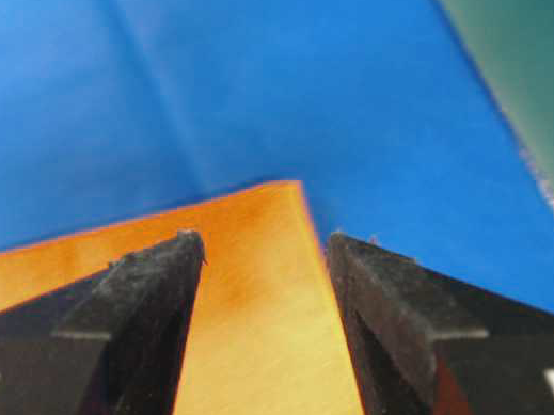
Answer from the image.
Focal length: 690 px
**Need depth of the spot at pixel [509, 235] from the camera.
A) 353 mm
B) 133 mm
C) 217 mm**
A) 353 mm

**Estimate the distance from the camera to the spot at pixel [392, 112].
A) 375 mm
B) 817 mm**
A) 375 mm

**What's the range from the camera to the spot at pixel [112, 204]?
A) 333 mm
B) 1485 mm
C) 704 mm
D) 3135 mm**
A) 333 mm

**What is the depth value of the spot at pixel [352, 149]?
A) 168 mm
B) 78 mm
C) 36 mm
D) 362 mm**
D) 362 mm

